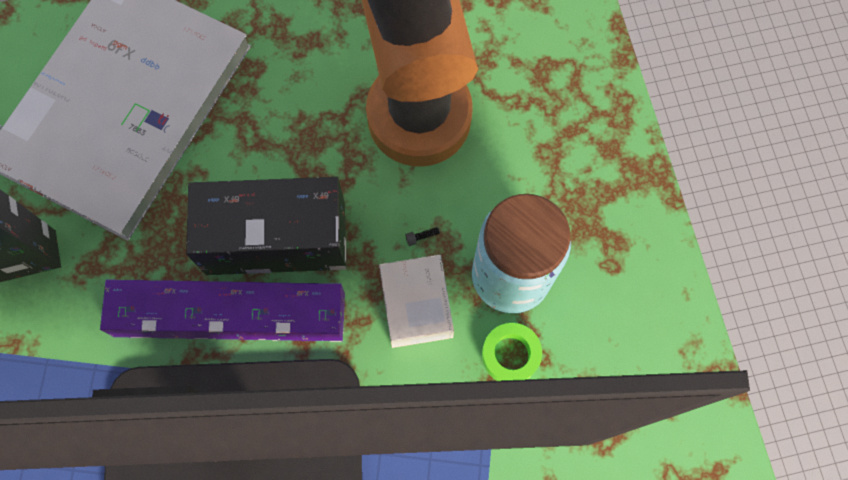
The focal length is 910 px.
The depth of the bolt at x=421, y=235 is 0.833 metres.
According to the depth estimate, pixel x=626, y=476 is 0.783 metres from the camera.
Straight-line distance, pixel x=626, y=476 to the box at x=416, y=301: 0.236 metres.
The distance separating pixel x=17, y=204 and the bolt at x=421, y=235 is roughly 0.348 metres.
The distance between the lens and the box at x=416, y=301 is 0.790 metres.
